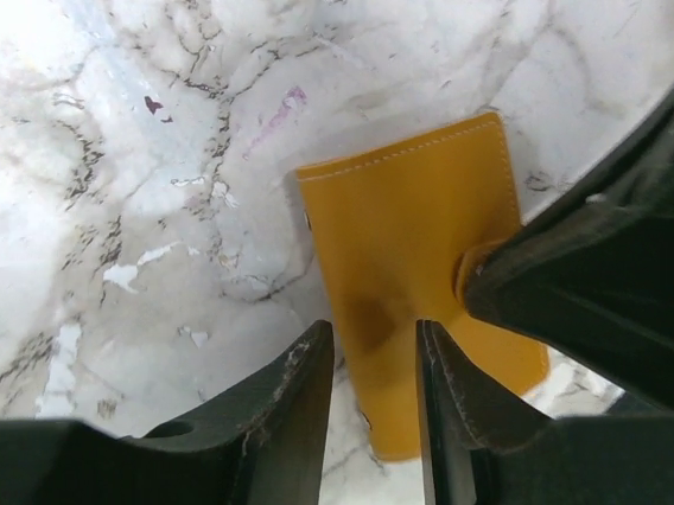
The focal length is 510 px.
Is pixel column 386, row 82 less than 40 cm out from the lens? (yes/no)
yes
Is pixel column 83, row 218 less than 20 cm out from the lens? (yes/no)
yes
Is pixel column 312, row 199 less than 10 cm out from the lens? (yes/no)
no
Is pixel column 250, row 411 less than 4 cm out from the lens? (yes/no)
no
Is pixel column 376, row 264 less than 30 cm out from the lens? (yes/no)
yes
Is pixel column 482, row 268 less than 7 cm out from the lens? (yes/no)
no
